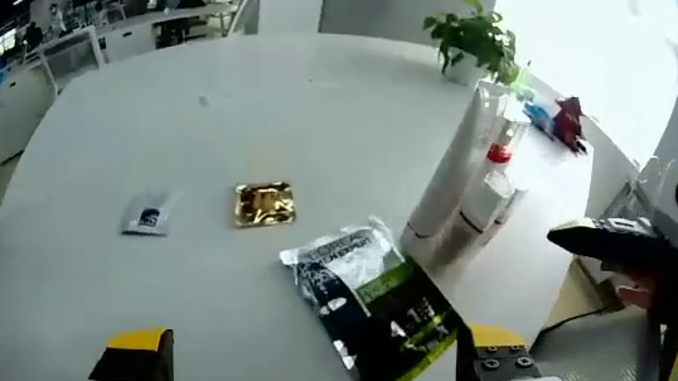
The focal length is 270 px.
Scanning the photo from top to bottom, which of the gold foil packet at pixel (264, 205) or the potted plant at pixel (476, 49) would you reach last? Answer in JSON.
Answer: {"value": "the gold foil packet"}
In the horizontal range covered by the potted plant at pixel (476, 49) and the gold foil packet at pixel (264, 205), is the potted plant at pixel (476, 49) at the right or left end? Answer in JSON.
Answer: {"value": "right"}
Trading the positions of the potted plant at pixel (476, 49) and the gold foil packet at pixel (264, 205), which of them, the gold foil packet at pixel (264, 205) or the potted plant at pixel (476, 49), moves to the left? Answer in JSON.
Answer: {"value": "the potted plant"}
